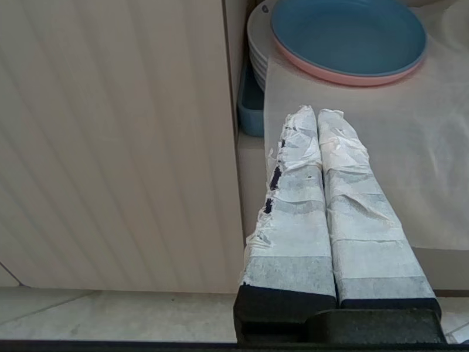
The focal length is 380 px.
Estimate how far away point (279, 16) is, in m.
0.57
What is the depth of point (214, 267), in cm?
78.0
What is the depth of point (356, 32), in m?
0.59
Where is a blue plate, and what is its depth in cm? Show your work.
Position in the image: (346, 33)
Endpoints: (271, 17), (423, 51)
Span in pixels = sqrt((423 - 271)^2 + (51 - 17)^2) = 156 px
Actual span: about 22.5 cm
Depth = focal length * actual span / span in pixels = 380 * 22.5 / 156 = 54.8 cm
